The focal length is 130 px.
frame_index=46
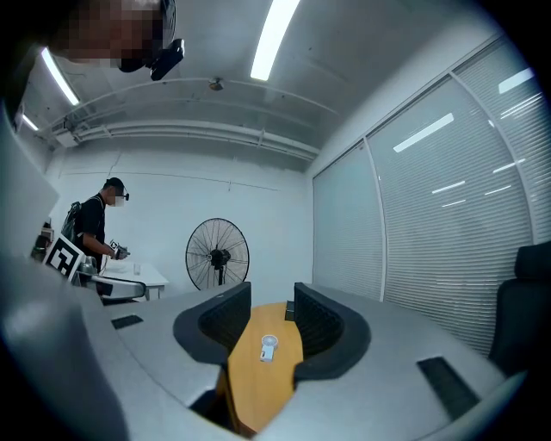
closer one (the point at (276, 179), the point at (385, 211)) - The point at (385, 211)
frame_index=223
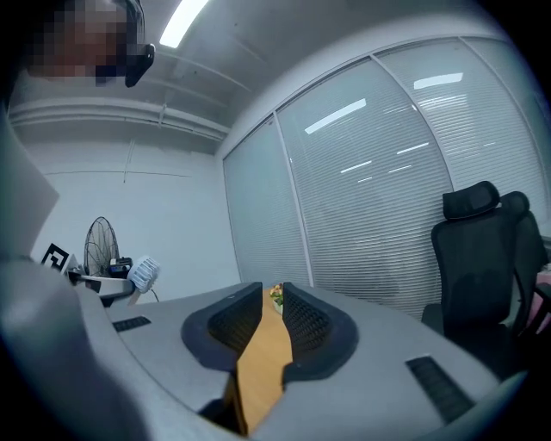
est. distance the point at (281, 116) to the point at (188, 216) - 5.5 feet
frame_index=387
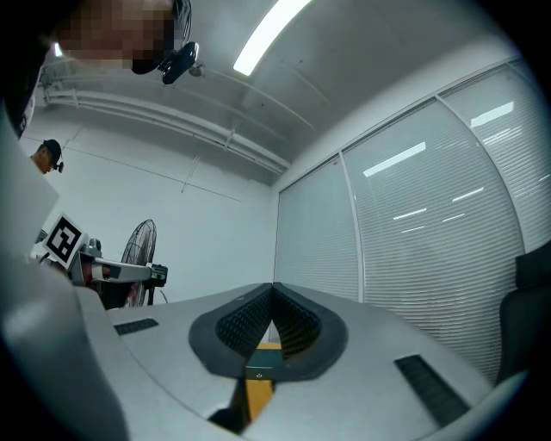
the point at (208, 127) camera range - 4.6 feet
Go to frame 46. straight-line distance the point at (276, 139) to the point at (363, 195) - 4.8 feet
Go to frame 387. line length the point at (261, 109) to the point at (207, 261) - 8.7 feet
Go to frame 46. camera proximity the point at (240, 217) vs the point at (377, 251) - The point at (377, 251)
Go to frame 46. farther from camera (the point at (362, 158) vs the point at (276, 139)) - The point at (276, 139)
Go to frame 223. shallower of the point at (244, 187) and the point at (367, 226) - The point at (367, 226)
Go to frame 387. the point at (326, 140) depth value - 4.7 feet
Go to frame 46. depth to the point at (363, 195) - 3.9 feet
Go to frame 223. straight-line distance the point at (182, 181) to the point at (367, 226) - 7.3 feet
